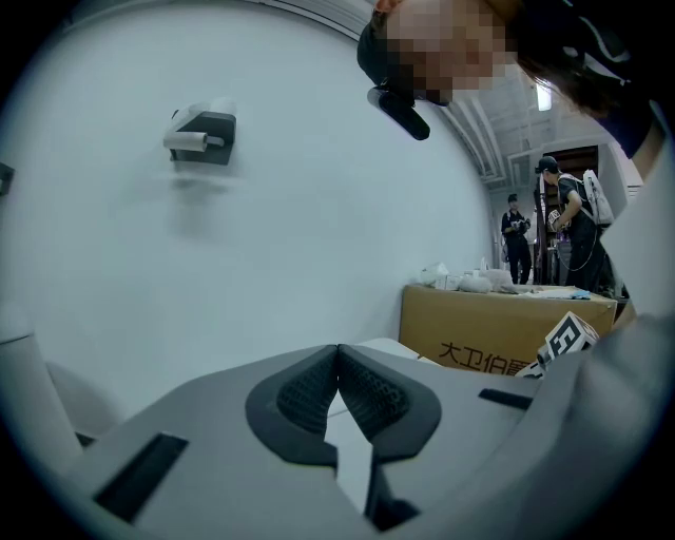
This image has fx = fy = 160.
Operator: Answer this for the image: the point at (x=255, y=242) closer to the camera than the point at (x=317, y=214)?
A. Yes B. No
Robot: A. Yes
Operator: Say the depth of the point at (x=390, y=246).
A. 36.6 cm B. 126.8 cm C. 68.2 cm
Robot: C. 68.2 cm
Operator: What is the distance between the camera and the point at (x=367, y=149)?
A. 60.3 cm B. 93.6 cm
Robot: A. 60.3 cm
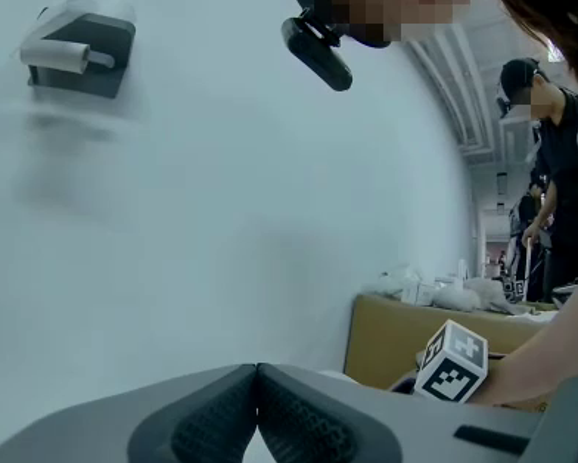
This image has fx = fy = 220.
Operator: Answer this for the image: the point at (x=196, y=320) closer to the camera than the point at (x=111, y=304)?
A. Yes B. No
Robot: B. No
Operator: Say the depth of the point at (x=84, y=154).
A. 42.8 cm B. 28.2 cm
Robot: B. 28.2 cm
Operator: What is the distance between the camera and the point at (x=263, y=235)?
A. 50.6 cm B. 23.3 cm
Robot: A. 50.6 cm
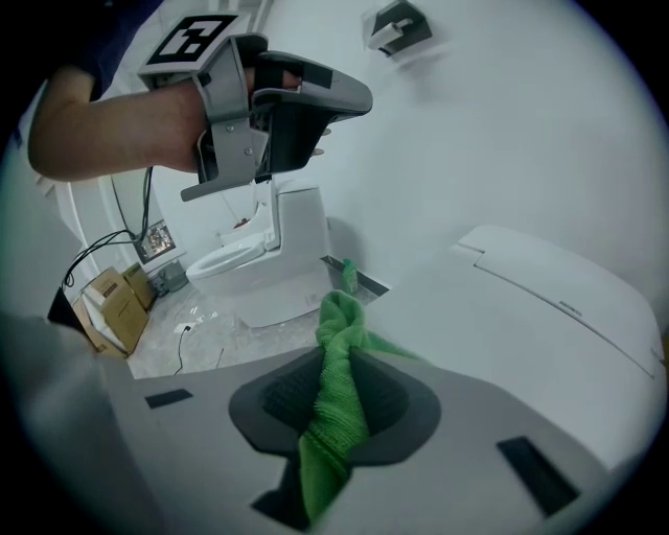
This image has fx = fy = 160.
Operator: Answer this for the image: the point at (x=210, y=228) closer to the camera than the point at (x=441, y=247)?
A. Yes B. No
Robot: B. No
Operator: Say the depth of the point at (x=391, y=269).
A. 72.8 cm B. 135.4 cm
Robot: A. 72.8 cm
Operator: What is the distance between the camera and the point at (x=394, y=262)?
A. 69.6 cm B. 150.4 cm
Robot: A. 69.6 cm
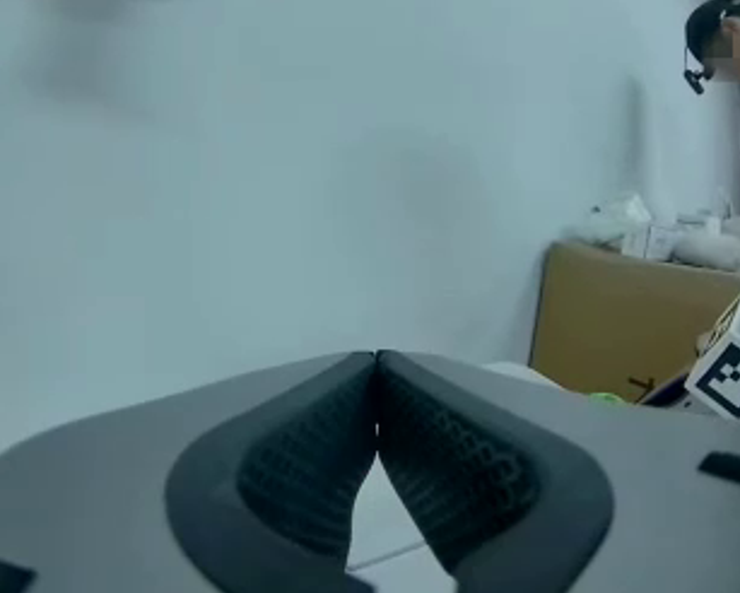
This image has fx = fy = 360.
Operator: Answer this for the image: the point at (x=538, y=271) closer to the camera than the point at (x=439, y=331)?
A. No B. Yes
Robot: A. No
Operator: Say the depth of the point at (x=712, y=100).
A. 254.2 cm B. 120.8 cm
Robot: B. 120.8 cm
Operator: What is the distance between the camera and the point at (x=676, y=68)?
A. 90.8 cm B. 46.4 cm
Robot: A. 90.8 cm
